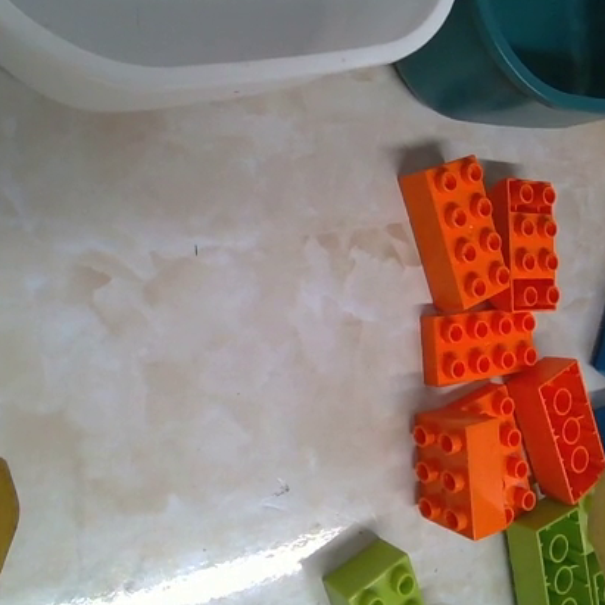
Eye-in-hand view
Give the end-effector-frame move to the square green lego at <546, 539>, all three parts.
A. 11.6 cm to the left / 15.9 cm up / 12.3 cm forward
B. 11.6 cm to the right / 15.9 cm down / 12.3 cm forward
C. 11.6 cm to the left / 15.9 cm down / 12.3 cm forward
D. 11.6 cm to the right / 15.9 cm up / 12.3 cm forward
-> B
Which way should you move, and how far in each direction, so you point directly at the white bowl at <114, 16>?
A. 6.7 cm to the left / 6.6 cm up
B. 6.7 cm to the right / 6.6 cm down
C. 6.7 cm to the right / 6.6 cm up
D. 6.7 cm to the left / 6.6 cm down
-> A
What advance is still needed to bring the fingertips level with the white bowl at <114, 16>?
A. 15.2 cm
B. 7.3 cm
-> A
Does the orange brick at <448, 205> lie on the left-hand or right-hand side of the gripper?
A. right
B. left
-> A
